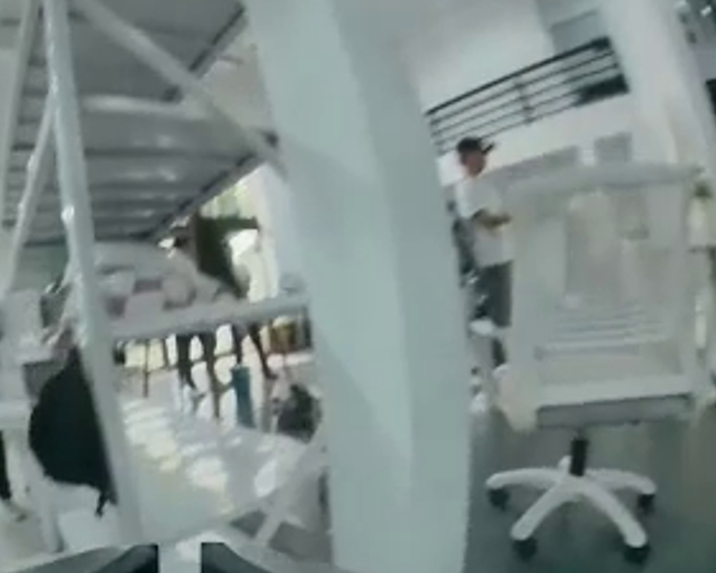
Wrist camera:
Need to know the nearer one: the spot at (467, 44) or the spot at (98, 441). -> spot at (98, 441)
How far is the spot at (126, 85) from me, looking through this camera in m? Leave out the unit. -> 1.111
Please report the distance between the lens and the spot at (457, 115). In m, please. Leave out the unit. -> 5.405
